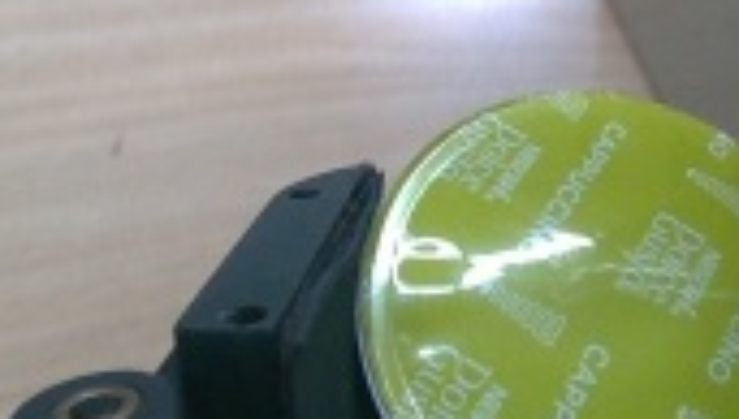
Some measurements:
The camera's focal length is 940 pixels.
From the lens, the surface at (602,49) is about 25.7 centimetres away.
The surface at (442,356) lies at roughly 8.7 centimetres from the camera.
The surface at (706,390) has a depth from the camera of 8.4 centimetres.
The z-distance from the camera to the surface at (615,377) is 8.4 centimetres.
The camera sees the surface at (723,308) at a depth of 8.8 centimetres.
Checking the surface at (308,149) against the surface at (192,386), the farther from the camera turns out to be the surface at (308,149).
